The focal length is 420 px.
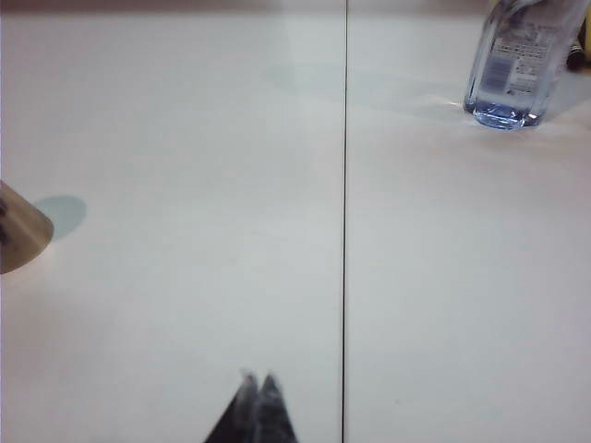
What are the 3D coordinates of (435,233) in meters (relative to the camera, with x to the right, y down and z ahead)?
(0.082, 0.008, 0.255)

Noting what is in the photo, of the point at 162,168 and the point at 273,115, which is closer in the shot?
the point at 162,168

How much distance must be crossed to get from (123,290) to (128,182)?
9.7 cm

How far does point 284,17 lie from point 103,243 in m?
0.394

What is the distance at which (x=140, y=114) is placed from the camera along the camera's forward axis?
0.363 meters

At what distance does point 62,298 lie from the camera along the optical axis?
22.6cm

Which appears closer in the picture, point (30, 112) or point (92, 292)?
point (92, 292)

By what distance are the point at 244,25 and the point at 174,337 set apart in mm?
422

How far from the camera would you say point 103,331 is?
21.1 cm

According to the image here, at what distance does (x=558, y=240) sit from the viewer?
9.84 inches

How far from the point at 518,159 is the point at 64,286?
30.9cm

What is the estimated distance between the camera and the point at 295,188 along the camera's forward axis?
0.945ft

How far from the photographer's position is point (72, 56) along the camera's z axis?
45.2cm

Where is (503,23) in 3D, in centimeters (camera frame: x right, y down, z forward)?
(14.3, -13.9, 29.7)

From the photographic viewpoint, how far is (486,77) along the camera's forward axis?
329 millimetres

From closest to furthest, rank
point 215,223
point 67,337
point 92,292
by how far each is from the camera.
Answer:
point 67,337 → point 92,292 → point 215,223

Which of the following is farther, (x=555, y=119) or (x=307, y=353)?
(x=555, y=119)

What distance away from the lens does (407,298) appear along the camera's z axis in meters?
0.222

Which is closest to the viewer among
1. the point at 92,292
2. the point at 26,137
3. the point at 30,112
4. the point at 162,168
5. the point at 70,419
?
the point at 70,419

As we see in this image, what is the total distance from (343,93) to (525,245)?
0.690ft

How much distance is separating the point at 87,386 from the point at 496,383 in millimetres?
184

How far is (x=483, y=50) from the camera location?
32.1 centimetres

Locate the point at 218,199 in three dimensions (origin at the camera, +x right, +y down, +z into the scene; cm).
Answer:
(-5.5, -1.4, 28.1)
